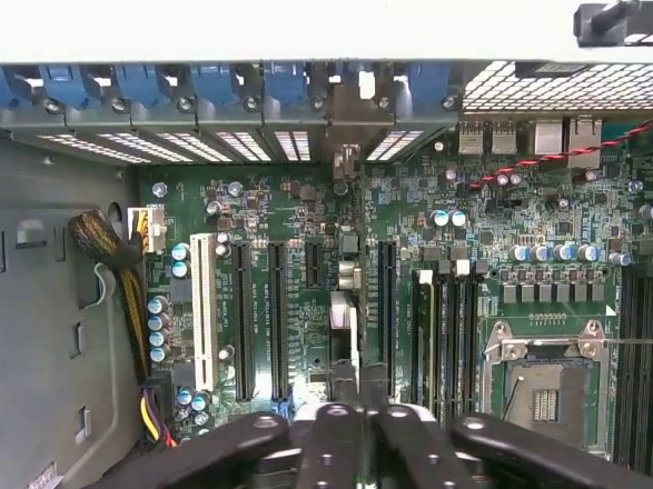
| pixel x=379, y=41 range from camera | 4 in |
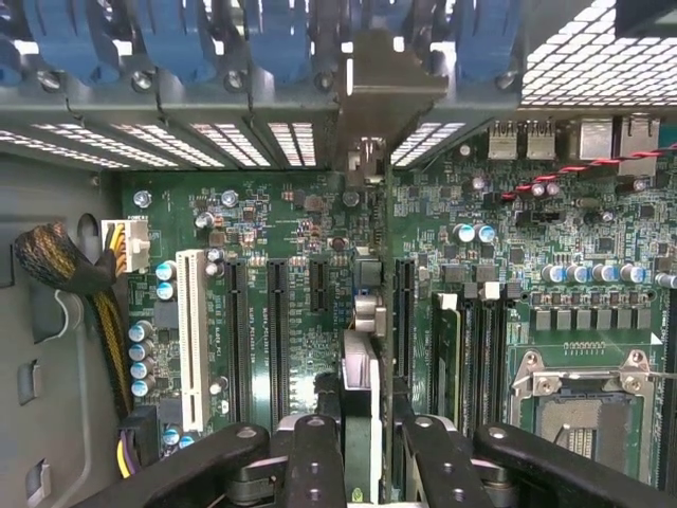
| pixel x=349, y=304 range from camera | 8 in |
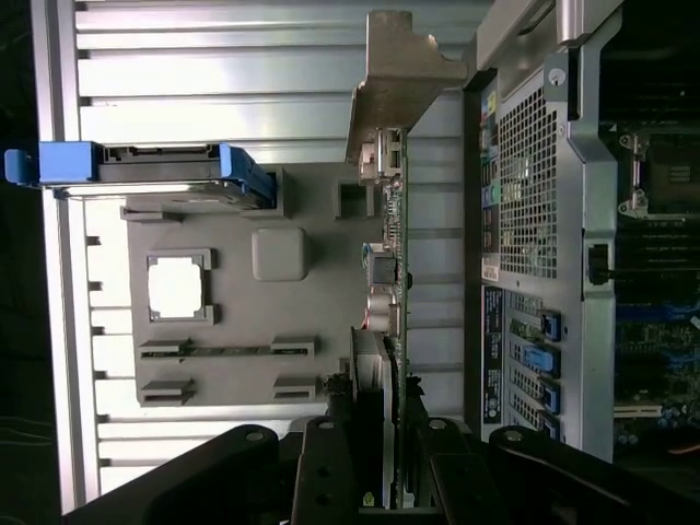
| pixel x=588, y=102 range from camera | 9 in |
